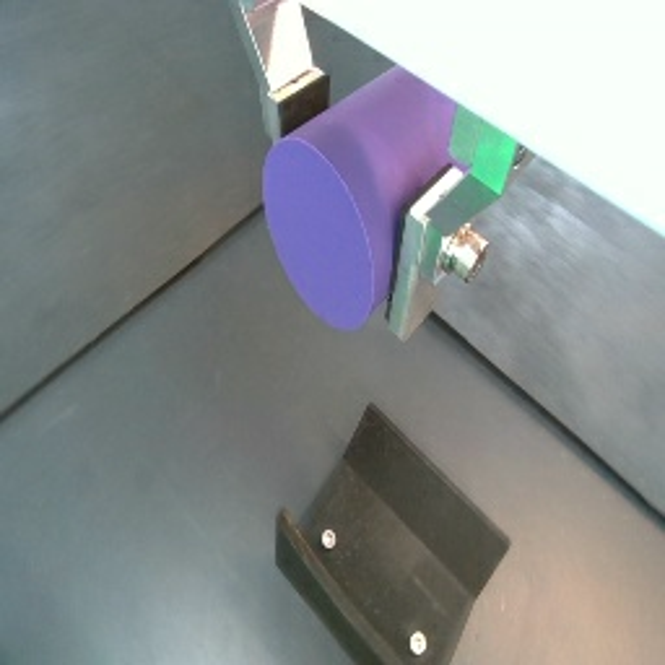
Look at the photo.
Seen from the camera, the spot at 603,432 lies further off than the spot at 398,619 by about 2.8 in.
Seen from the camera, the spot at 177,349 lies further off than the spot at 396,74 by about 8.2 in.
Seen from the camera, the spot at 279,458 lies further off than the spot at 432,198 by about 8.3 in.
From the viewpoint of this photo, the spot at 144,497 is 11.6 in away.
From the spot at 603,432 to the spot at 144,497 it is 14.6 in.
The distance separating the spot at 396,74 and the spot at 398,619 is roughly 9.7 in.
